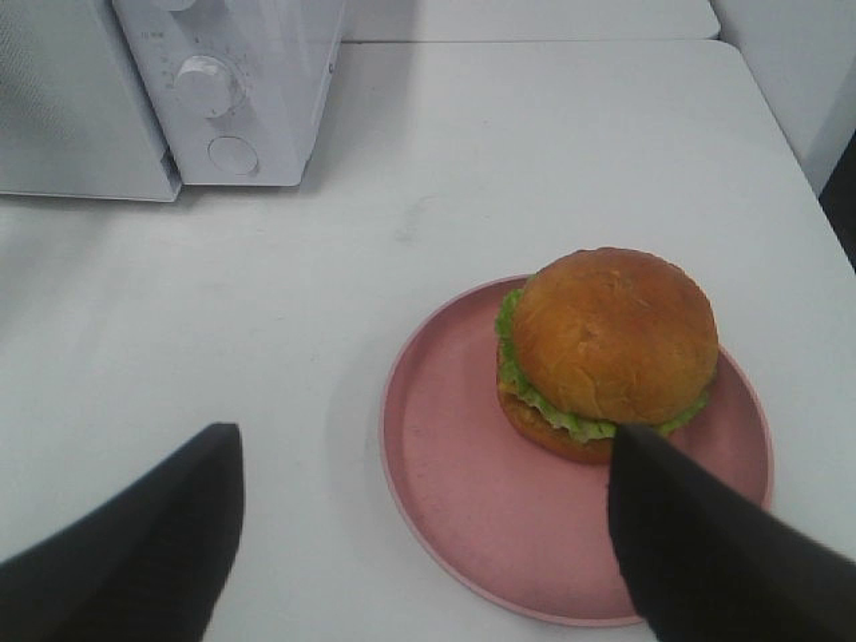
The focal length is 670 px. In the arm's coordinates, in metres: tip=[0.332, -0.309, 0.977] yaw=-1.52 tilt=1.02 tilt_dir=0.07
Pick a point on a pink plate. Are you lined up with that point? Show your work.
Pink plate: at (455, 470)
Where the gripper would land if lowered vertically: below the picture
Gap right in the picture ≈ 0.013 m
Gap up in the picture ≈ 0.100 m
Picture right, in the arm's axes = (cos(yaw), sin(yaw)) = (cos(-1.52), sin(-1.52)) = (0.051, -0.999)
Picture up, in the arm's axes = (-sin(yaw), cos(yaw)) = (0.999, 0.051)
Move = gap right × picture right + gap up × picture up = 0.013 × (0.051, -0.999) + 0.100 × (0.999, 0.051) = (0.101, -0.008) m
Goal = tip + move = (0.332, -0.309) + (0.101, -0.008) = (0.433, -0.317) m
Length of the move = √(0.101² + (-0.008)²) = 0.101 m
Lined up (within 0.02 m)? 0.101 ≥ 0.02, so no
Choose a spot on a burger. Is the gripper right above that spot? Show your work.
Burger: at (609, 351)
Where the gripper would land if lowered vertically: below the picture
Gap right in the picture ≈ 0.082 m
Gap up in the picture ≈ 0.115 m
Picture right, in the arm's axes = (cos(yaw), sin(yaw)) = (cos(-1.52), sin(-1.52)) = (0.051, -0.999)
Picture up, in the arm's axes = (-sin(yaw), cos(yaw)) = (0.999, 0.051)
Move = gap right × picture right + gap up × picture up = 0.082 × (0.051, -0.999) + 0.115 × (0.999, 0.051) = (0.119, -0.076) m
Goal = tip + move = (0.332, -0.309) + (0.119, -0.076) = (0.451, -0.385) m
Length of the move = √(0.119² + (-0.076)²) = 0.141 m
Lined up (within 0.02 m)? 0.141 ≥ 0.02, so no
